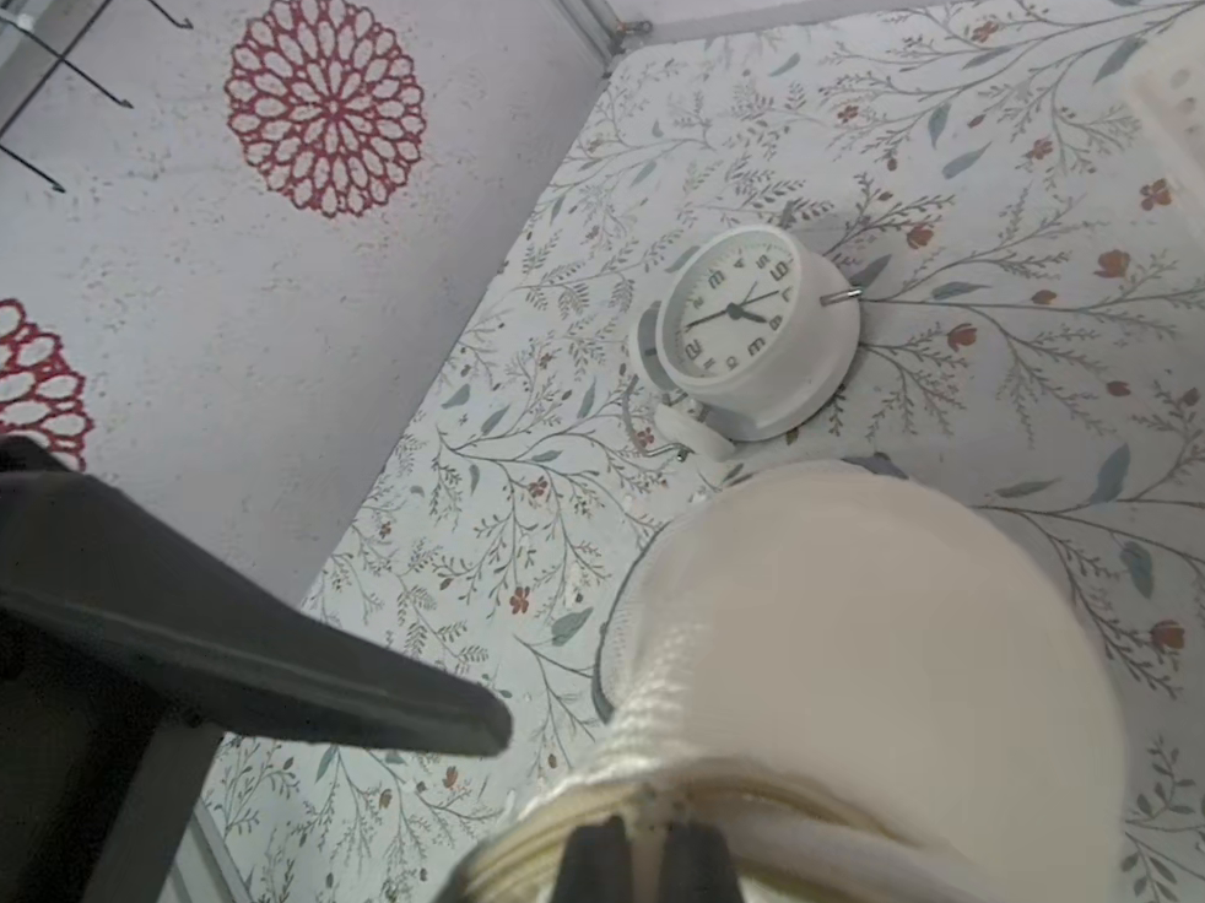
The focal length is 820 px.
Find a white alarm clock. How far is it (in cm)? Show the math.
Pixel: (747, 344)
Edge pixels: (664, 436), (822, 255)
Size in the image = sqrt((822 - 664)^2 + (436 - 255)^2) = 240 px
Actual size: about 12.8 cm
Depth = focal length * actual size / size in the image = 820 * 12.8 / 240 = 43.7 cm
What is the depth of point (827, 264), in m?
0.476
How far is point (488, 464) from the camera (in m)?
0.624
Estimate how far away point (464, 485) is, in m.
0.630
